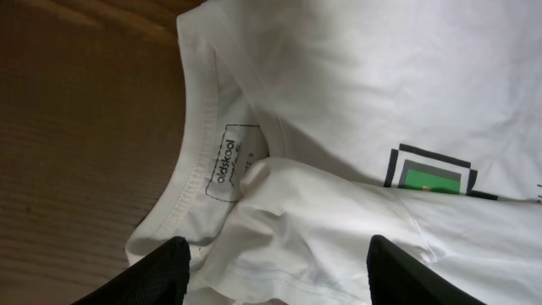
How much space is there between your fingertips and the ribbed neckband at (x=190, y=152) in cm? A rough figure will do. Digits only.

12

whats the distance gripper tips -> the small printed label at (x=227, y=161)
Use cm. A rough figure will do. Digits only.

12

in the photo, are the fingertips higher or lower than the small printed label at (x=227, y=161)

lower

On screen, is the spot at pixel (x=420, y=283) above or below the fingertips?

below

